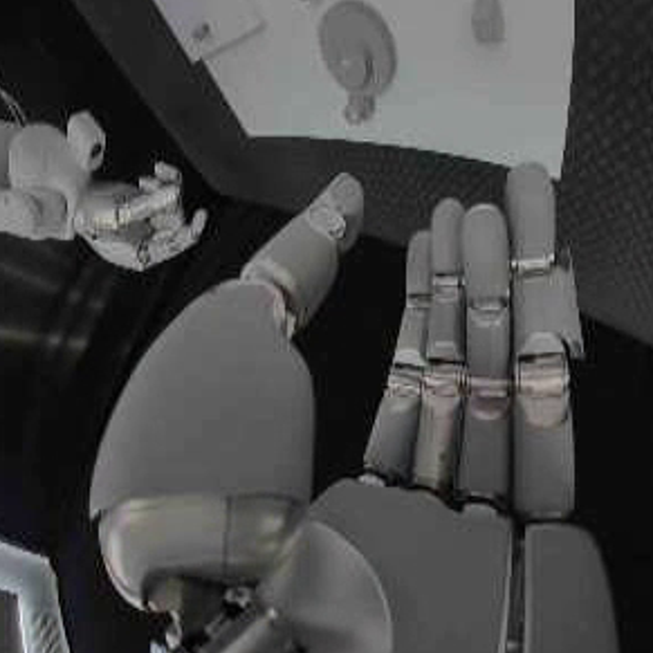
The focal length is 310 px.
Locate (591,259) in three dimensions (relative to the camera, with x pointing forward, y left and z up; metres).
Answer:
(0.193, -0.220, 0.043)

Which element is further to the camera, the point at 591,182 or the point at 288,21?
the point at 288,21

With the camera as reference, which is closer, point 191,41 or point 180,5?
point 180,5

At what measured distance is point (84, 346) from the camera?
119.9 centimetres

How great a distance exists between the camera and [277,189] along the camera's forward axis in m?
0.514

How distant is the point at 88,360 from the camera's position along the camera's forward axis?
1218mm

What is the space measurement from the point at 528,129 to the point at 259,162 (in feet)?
1.353

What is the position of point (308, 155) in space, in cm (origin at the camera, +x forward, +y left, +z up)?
(36.4, 2.4, 17.3)

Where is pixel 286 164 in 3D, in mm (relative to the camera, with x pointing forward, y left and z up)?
(420, 61, 188)

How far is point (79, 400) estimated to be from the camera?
122.7cm

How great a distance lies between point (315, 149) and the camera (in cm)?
34.2

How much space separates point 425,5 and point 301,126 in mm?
204

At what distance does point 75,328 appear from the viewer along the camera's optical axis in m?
1.148

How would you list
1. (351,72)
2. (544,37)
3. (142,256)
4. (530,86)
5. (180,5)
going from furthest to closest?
(142,256), (180,5), (351,72), (530,86), (544,37)

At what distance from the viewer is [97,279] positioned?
3.705ft

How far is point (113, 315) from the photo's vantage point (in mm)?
1208

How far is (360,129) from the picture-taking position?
26.4 cm

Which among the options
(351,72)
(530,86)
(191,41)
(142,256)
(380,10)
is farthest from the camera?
(142,256)

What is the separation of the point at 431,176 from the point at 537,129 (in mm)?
113

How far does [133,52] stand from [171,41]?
0.551 feet

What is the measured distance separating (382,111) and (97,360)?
1.556 m

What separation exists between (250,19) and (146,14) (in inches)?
9.07

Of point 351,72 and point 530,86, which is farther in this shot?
point 351,72
